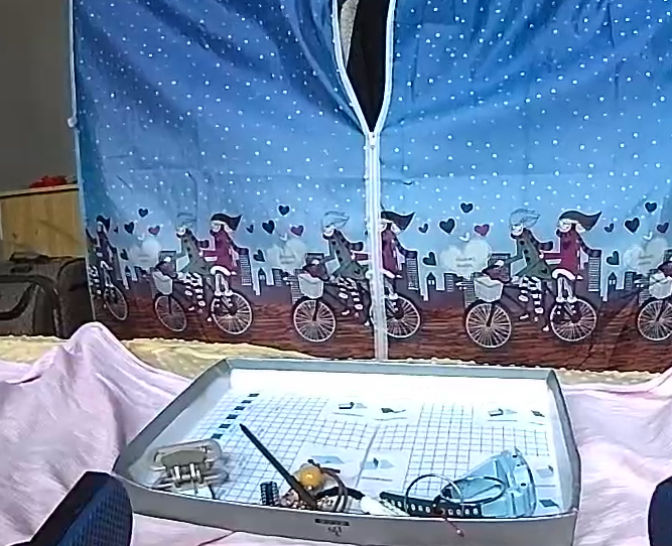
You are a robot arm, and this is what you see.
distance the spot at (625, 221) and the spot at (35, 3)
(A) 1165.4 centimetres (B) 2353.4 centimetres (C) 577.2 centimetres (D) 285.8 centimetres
D
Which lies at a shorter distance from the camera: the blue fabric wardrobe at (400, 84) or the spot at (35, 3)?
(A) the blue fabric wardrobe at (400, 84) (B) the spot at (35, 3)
A
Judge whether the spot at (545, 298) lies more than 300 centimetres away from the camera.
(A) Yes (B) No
B
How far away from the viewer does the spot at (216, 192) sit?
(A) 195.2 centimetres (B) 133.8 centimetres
B
